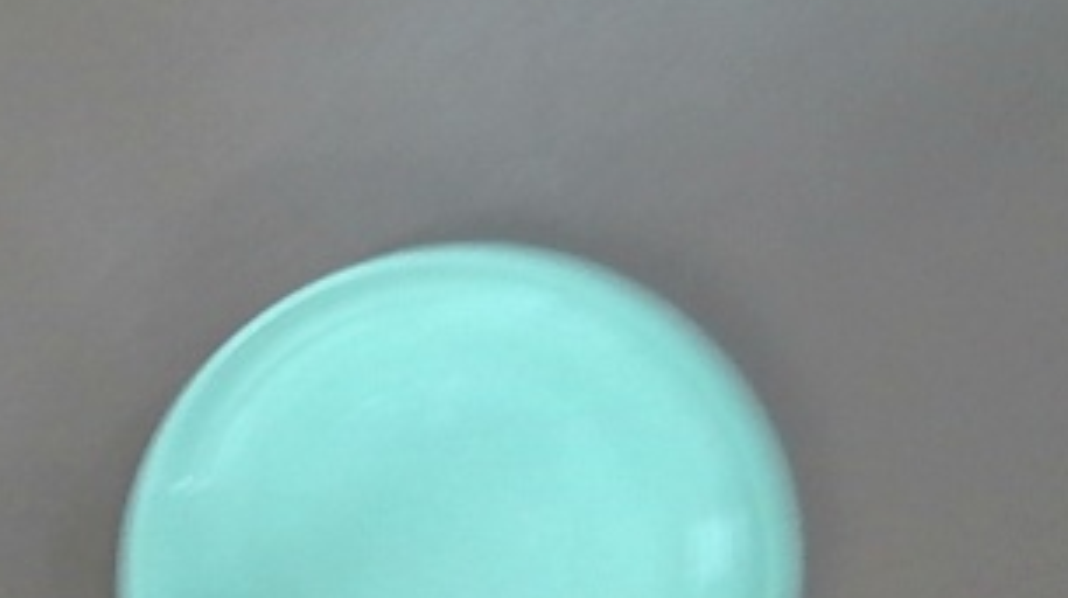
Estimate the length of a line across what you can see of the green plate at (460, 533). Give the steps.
Real span ~ 20.0 cm
Opposite edges: (120, 571), (800, 571)
Apparent span = 800 - 120 = 680 px
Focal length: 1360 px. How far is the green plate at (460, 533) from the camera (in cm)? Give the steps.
Distance = focal length * real span / apparent span = 1360 * 20.0 / 680 = 40.0 cm
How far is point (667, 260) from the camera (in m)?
0.413
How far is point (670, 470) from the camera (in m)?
0.417
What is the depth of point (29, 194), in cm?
40.4
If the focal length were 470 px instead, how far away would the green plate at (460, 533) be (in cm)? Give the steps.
Distance = focal length * real span / apparent span = 470 * 20.0 / 680 = 13.8 cm
